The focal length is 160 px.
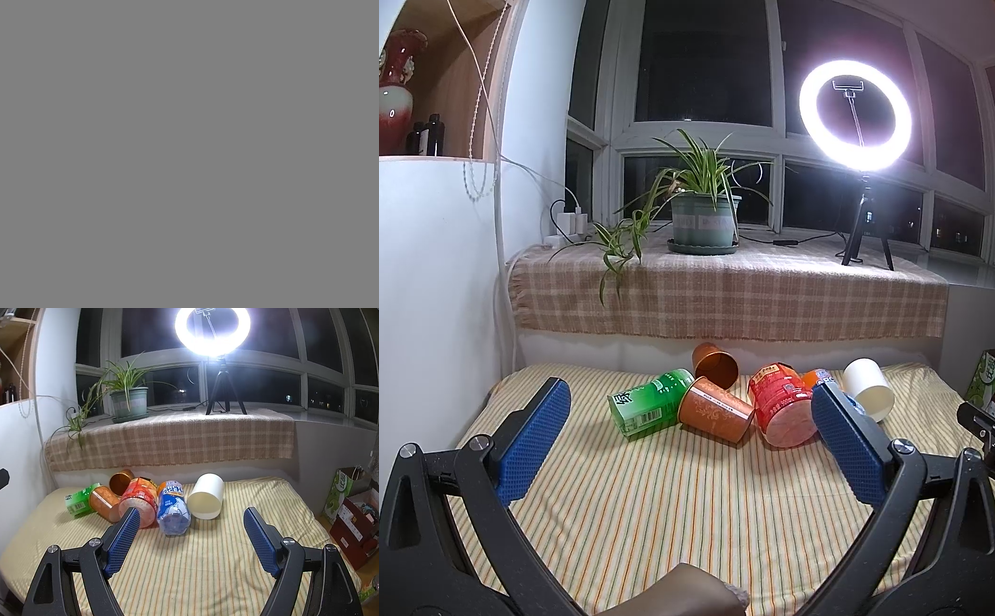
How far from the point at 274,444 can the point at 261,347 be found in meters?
1.03

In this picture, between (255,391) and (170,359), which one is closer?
(170,359)

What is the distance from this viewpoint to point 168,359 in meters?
0.97

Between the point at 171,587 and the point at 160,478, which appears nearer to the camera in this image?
the point at 171,587

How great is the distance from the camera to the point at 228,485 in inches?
17.48

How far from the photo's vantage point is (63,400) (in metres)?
0.56

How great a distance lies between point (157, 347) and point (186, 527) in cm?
120.1

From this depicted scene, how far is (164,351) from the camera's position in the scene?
0.95m

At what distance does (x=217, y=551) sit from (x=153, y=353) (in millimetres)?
1214

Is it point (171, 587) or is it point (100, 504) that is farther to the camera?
point (100, 504)

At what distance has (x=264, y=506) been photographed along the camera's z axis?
0.34 meters

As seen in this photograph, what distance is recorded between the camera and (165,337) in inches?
36.47

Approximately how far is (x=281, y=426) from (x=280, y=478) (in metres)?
0.17

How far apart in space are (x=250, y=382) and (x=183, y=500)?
3.666 feet

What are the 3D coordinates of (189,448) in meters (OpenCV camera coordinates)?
(0.001, -0.037, 0.455)

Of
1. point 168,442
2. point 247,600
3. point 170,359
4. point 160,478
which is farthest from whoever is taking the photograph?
point 170,359

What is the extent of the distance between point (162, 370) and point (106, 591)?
1251mm

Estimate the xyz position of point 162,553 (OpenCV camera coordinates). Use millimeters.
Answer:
(-48, 163, 256)

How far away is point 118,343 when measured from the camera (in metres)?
0.91

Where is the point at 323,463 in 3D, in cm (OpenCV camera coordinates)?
(51.9, 0.1, 46.6)

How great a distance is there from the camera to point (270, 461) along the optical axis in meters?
0.47

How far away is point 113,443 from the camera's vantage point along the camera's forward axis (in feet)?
1.49

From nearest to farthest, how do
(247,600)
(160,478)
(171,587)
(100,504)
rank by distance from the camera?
(247,600), (171,587), (100,504), (160,478)
